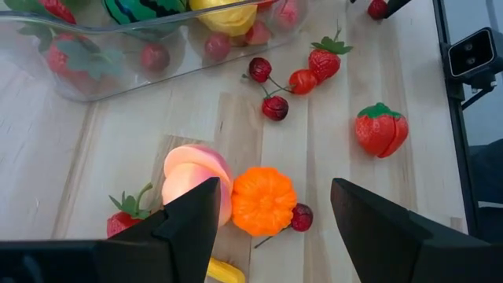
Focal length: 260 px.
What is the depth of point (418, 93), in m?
0.296
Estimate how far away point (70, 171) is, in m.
0.183
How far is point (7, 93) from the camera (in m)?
0.186
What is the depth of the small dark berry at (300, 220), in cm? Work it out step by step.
Physical size ≈ 2.1 cm
Edge pixels: (299, 231), (304, 204)
Size in the image = √((304 − 299)² + (231 − 204)²) = 27 px
Depth = focal length × physical size ÷ size in the image = 260 × 2.1 ÷ 27 = 20.2 cm
